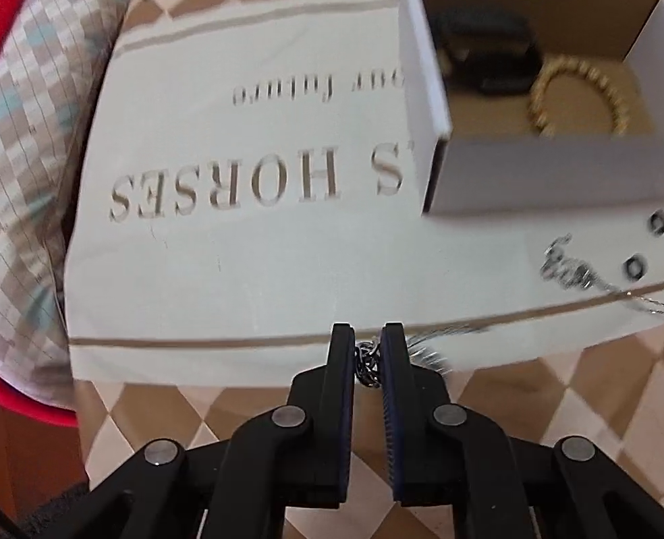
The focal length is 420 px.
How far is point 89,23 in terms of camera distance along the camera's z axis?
311 mm

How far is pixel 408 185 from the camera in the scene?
0.214 m

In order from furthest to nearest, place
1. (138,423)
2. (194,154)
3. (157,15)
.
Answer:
(157,15) > (194,154) > (138,423)

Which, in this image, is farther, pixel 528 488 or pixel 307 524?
pixel 307 524

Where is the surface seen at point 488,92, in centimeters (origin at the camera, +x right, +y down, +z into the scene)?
(9.2, -10.5, 21.7)

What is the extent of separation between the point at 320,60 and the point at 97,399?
247mm

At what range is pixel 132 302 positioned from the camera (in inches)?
8.37

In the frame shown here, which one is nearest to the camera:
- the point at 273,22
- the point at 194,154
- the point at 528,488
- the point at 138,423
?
the point at 528,488

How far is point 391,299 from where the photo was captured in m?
0.199

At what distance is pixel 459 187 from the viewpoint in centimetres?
17.6

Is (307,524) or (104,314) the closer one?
(307,524)

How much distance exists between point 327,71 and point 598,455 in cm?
24.5

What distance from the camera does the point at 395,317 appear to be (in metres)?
0.197

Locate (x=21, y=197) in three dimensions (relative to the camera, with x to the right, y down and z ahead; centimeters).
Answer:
(-24.9, -4.8, 25.9)

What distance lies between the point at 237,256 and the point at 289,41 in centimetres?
15.2

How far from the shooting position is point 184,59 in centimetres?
25.7

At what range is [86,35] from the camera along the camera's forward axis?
1.013 feet

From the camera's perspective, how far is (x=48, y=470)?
570 millimetres

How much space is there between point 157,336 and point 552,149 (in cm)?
20.9

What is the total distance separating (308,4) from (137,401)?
0.285 m

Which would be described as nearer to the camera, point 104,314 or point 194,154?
point 104,314

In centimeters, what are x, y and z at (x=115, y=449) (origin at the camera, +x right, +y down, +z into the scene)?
(-12.0, 10.2, 19.2)

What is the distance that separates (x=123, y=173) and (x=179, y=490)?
0.221 m
